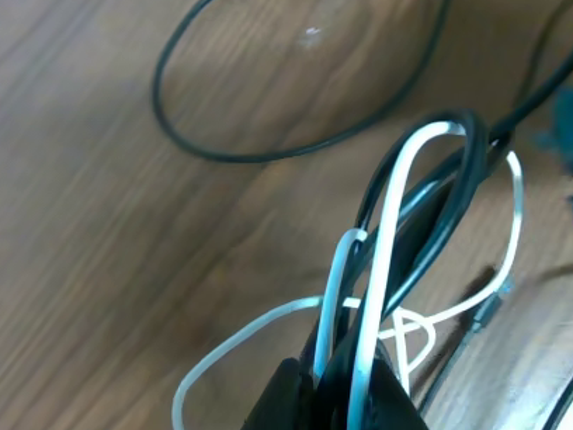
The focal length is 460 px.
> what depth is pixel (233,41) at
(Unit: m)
about 0.303 metres
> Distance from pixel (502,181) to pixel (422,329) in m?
about 0.092 metres
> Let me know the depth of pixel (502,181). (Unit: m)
about 0.240 metres
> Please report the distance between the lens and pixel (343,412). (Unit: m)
about 0.081 metres
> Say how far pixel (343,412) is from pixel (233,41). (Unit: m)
about 0.270 metres
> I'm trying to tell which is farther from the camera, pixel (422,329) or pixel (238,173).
pixel (238,173)
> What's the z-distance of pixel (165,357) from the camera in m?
about 0.260 metres
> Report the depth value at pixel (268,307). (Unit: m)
about 0.253 metres
